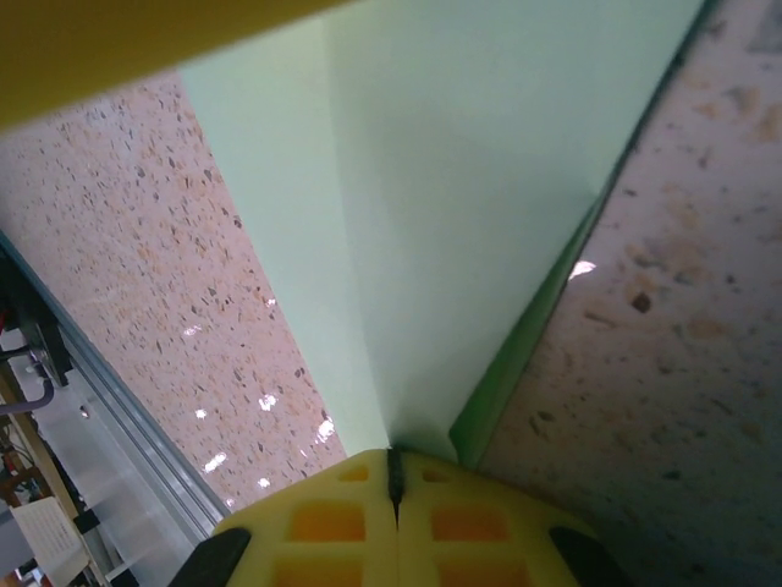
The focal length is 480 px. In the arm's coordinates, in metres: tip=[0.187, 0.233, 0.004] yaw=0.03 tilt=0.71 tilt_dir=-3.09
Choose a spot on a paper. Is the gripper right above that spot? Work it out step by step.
Paper: at (489, 184)
Where the gripper would land: (405, 471)
Offset right in the image ~ 0.017 m
Offset up in the image ~ 0.060 m
Image right, in the arm's axes = (cos(yaw), sin(yaw)) = (cos(0.03), sin(0.03)) = (1.000, 0.030)
Image up, in the arm's axes = (-sin(yaw), cos(yaw)) = (-0.030, 1.000)
Move = offset right * image right + offset up * image up = 0.017 * (1.000, 0.030) + 0.060 * (-0.030, 1.000) = (0.015, 0.061) m
New position = tip + move = (0.187, 0.233) + (0.015, 0.061) = (0.202, 0.294) m
Length of the move = sqrt(0.015**2 + 0.061**2) = 0.063 m
Lined up (within 0.02 m)? 0.063 >= 0.02, so no
